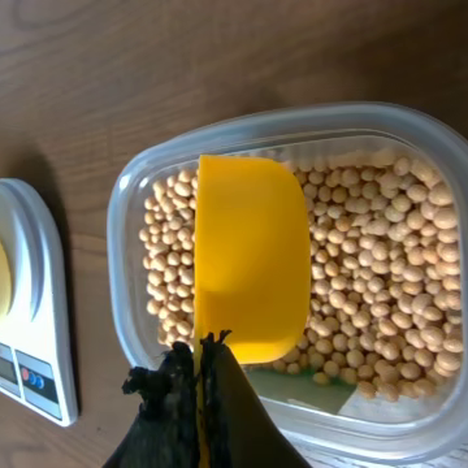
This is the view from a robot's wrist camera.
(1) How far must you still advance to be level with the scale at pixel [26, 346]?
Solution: roughly 23.5 centimeters
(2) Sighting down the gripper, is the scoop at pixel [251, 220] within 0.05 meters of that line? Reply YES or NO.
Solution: YES
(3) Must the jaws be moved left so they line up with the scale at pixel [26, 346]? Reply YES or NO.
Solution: YES
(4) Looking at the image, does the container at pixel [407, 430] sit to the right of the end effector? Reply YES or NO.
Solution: YES
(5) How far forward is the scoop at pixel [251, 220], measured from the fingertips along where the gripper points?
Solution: roughly 3.6 centimeters
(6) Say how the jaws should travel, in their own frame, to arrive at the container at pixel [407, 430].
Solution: 6.9 centimeters to the right, then 4.0 centimeters down, then 2.2 centimeters forward
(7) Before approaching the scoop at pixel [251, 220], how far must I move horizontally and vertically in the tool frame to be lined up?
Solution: 1.8 centimeters to the right, then 2.5 centimeters up
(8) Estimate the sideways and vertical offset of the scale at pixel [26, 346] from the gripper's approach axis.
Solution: 14.8 centimeters to the left, then 18.5 centimeters down
